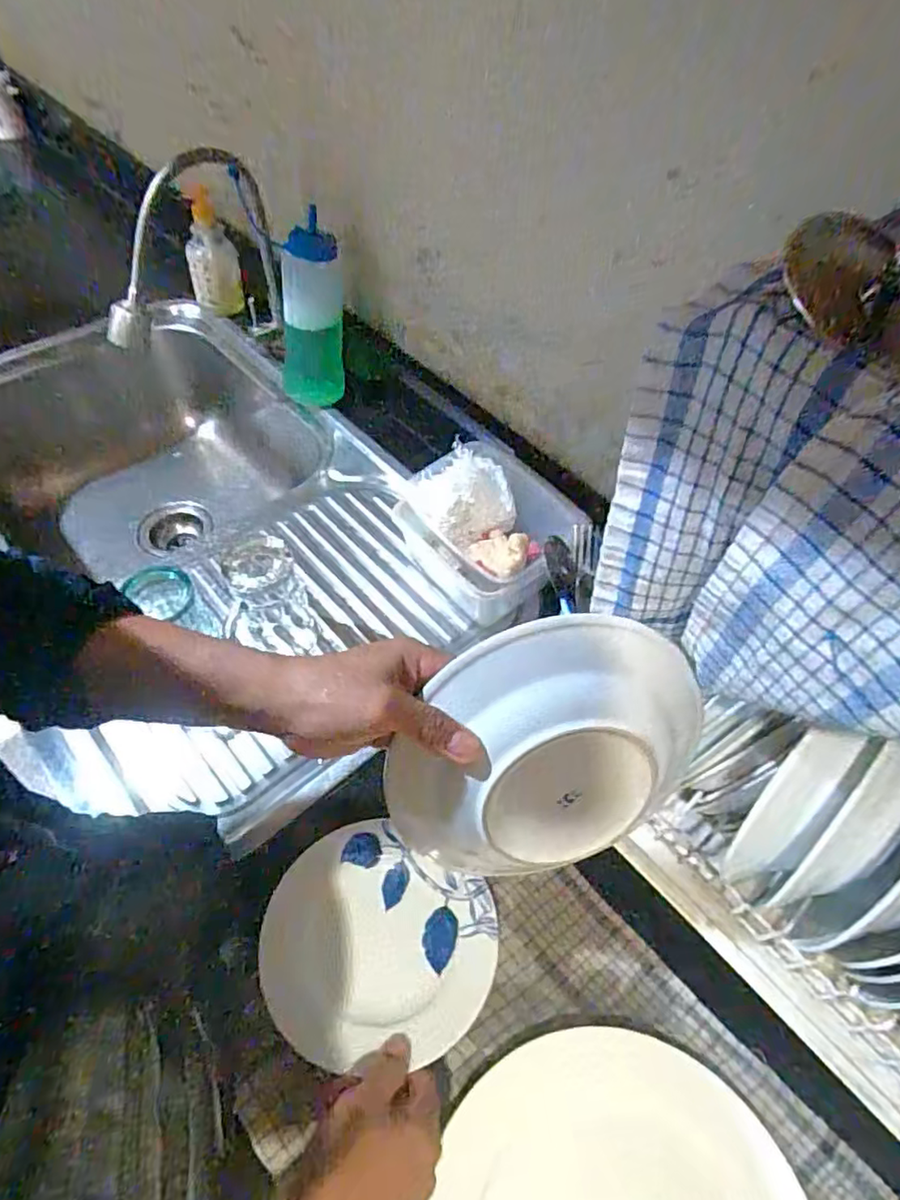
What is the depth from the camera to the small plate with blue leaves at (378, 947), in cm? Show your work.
Opposite edges: (348, 825), (348, 1073)
Physical size parallel to the image plane ≈ 20.0 cm
Apparent size = 1073 - 825 = 248 px
Focal length ≈ 610 px
Depth = focal length × physical size / apparent size = 610 × 20.0 / 248 = 49.2 cm
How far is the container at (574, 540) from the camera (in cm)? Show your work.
Opposite edges: (443, 456), (589, 576)
Physical size parallel to the image plane ≈ 20.4 cm
Apparent size = √((589 - 443)² + (576 - 456)²) = 189 px
Depth = focal length × physical size / apparent size = 610 × 20.4 / 189 = 65.8 cm
